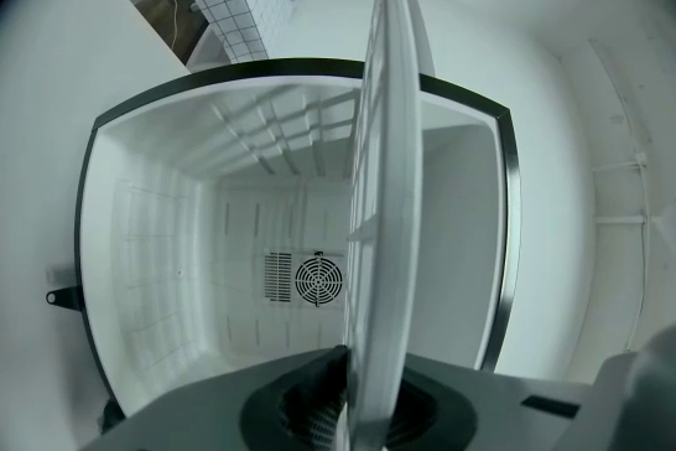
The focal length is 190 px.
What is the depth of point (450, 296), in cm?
17.9
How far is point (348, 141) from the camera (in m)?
0.19
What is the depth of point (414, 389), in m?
0.06
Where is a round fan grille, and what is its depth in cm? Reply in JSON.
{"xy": [318, 278], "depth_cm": 32.3}
